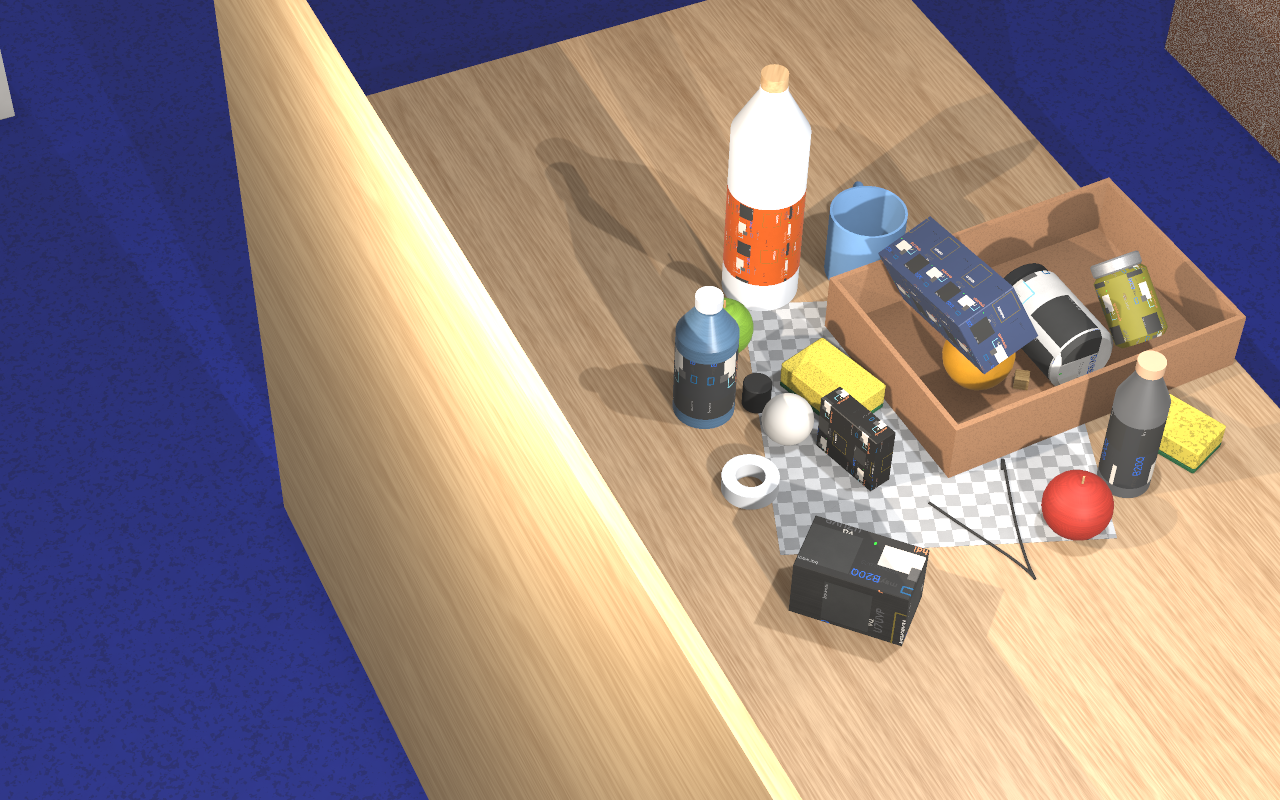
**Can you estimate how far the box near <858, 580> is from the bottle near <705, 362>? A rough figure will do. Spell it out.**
one foot

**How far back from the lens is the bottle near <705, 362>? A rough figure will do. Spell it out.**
eight feet

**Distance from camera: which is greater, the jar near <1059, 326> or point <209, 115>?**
point <209, 115>

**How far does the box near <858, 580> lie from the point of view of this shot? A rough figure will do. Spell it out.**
eight feet

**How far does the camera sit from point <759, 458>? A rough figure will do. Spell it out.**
eight feet

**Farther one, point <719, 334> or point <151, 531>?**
point <151, 531>

